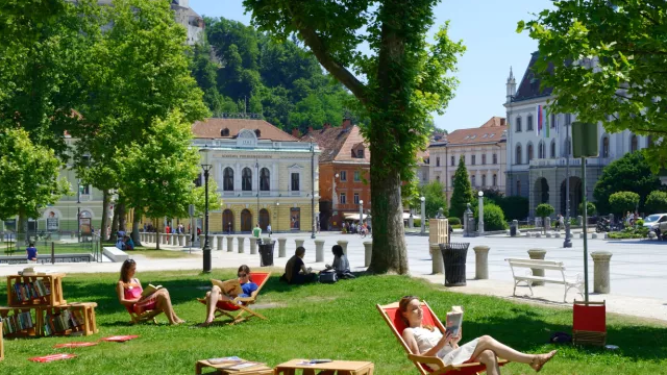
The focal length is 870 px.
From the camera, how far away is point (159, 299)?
13.2m

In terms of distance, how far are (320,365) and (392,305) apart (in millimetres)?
2337

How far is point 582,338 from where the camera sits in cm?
1020

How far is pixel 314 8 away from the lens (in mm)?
19362

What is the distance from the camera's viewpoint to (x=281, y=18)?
20.8 m

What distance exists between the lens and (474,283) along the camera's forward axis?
19753 mm

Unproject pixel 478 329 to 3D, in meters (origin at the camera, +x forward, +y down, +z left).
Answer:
(11.69, 1.94, -1.98)

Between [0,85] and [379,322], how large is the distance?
3811cm

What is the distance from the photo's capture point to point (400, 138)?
20.5 m

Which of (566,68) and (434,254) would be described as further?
(434,254)

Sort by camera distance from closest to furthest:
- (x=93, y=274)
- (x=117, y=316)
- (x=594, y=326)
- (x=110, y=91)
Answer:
(x=594, y=326) → (x=117, y=316) → (x=93, y=274) → (x=110, y=91)

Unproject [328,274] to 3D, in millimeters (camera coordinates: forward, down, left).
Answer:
(19733, 1986, 104)

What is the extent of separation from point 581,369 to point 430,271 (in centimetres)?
1597

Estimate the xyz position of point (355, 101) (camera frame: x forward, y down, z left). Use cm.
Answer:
(2113, -209, -55)

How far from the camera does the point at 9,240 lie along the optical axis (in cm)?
3944

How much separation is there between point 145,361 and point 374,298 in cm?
721

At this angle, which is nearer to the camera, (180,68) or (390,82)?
(390,82)

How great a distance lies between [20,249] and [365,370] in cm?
3255

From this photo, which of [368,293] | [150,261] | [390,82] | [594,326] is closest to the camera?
[594,326]

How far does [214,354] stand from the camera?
9819mm

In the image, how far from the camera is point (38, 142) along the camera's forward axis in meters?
47.7

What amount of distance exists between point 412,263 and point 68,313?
18.7m

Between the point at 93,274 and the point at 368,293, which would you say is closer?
the point at 368,293
